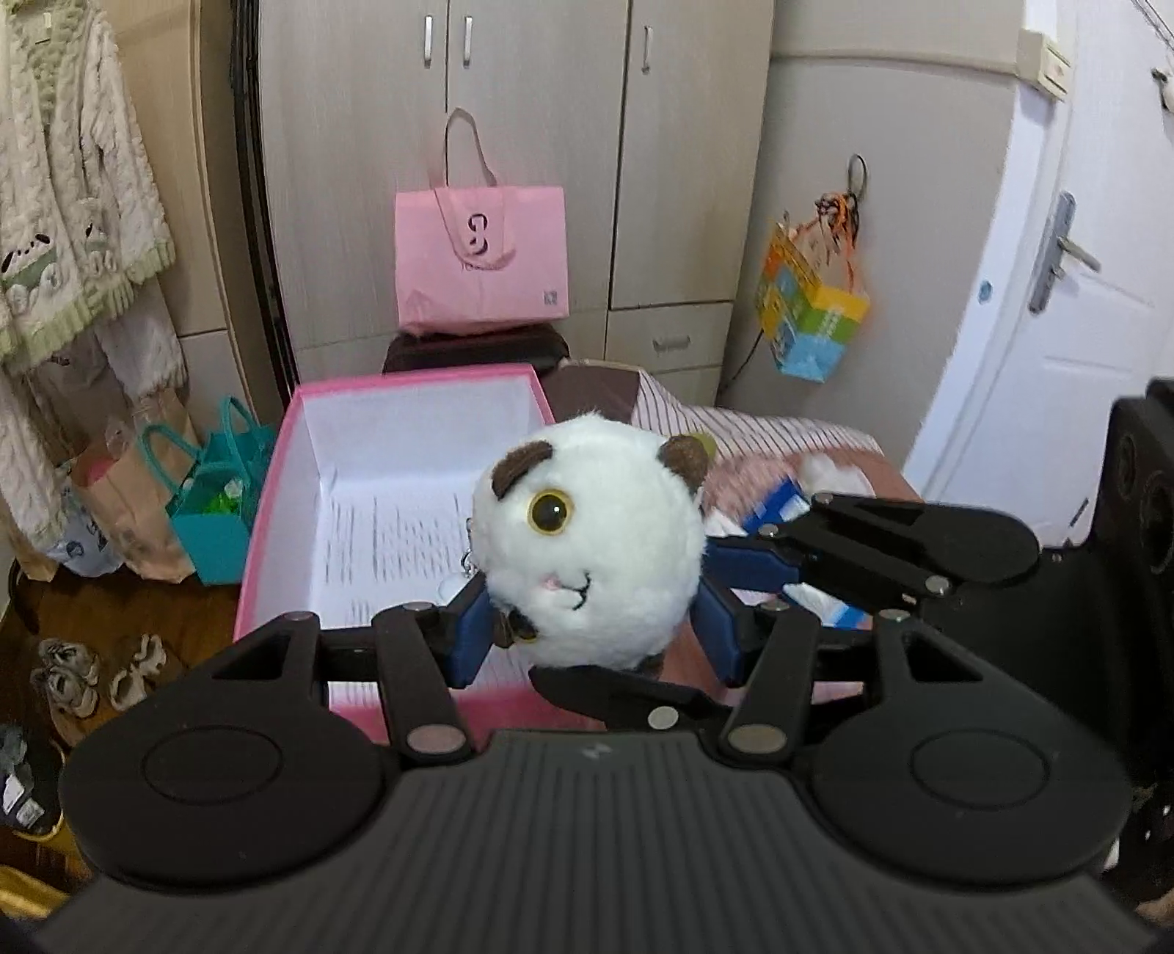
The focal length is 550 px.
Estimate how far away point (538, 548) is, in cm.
11.8
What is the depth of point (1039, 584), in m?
0.118
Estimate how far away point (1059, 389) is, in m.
0.786
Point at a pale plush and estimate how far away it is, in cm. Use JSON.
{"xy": [605, 591], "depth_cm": 11.6}
